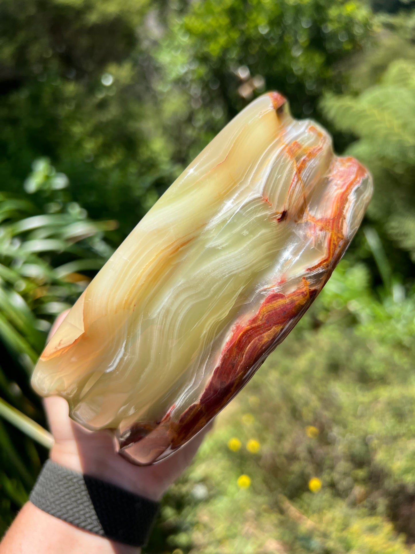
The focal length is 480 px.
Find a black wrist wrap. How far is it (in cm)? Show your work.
Location: (94, 505)
Opposite edges: (36, 482), (151, 527)
Apparent span = sqrt((151 - 36)**2 + (527 - 482)**2) = 123 px
Physical span ~ 6.0 cm
Depth = focal length * physical span / apparent span = 480 * 6.0 / 123 = 23.4 cm
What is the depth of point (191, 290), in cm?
17.3
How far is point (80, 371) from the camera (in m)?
0.170
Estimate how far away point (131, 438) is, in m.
0.181
